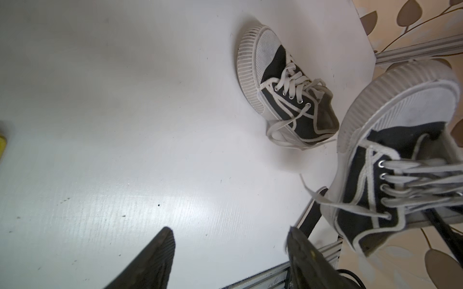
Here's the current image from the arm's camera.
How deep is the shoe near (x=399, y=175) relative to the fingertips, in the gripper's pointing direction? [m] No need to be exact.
Something like 0.09 meters.

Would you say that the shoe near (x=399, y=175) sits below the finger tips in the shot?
No.

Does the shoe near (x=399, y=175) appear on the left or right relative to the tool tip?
Right for the shoe near (x=399, y=175).

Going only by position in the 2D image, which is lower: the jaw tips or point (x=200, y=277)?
In the 2D image, point (x=200, y=277) appears lower than the jaw tips.

